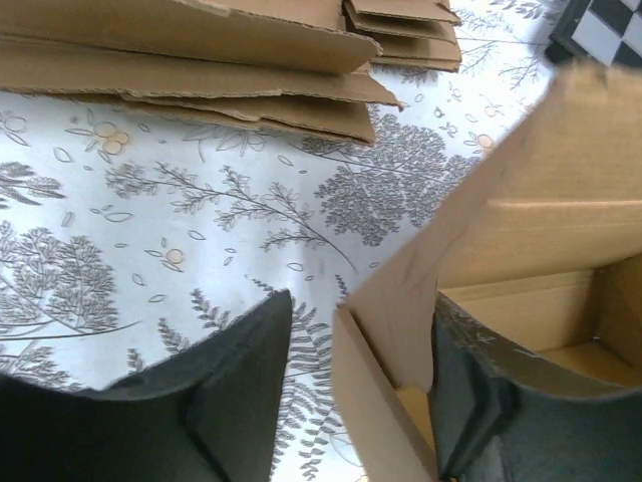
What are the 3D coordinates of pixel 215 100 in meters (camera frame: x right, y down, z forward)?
(-0.046, -0.061, 0.195)

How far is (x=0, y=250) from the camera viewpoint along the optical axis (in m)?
0.20

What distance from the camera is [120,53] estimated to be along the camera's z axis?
203mm

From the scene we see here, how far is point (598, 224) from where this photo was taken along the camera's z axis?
0.490 ft

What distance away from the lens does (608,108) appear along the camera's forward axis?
0.269 feet

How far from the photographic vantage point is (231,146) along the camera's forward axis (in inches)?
9.28

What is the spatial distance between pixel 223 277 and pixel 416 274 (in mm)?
113

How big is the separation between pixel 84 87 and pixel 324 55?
0.10m

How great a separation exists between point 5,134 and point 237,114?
0.11 m

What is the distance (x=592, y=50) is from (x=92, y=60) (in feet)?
1.04

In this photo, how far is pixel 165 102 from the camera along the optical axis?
19.0 cm

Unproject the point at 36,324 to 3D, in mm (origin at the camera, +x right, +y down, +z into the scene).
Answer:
(-121, 36, 195)

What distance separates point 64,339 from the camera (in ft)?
0.64

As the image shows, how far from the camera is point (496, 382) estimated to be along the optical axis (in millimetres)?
66

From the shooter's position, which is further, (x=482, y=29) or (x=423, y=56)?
(x=482, y=29)

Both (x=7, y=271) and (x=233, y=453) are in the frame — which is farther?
(x=7, y=271)

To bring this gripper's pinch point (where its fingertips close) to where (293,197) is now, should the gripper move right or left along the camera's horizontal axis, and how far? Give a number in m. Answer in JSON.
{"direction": "left", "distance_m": 0.026}

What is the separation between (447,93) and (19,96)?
0.24 m

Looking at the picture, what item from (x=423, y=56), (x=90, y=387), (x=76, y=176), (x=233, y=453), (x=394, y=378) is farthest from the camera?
(x=423, y=56)

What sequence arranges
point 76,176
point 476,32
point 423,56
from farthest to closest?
point 476,32 > point 423,56 > point 76,176

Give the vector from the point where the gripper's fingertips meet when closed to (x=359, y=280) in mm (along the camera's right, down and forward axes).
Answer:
(9, 1, 84)

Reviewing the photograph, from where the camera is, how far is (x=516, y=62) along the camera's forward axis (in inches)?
11.85

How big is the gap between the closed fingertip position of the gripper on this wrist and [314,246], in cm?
8.7

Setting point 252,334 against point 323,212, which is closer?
point 252,334

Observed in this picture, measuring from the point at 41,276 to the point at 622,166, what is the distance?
22.6 centimetres

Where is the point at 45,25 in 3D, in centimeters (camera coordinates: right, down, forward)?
(-11.4, -8.9, 19.0)

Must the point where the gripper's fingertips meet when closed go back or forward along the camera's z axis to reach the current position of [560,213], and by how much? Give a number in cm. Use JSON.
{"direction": "back", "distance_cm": 1.8}
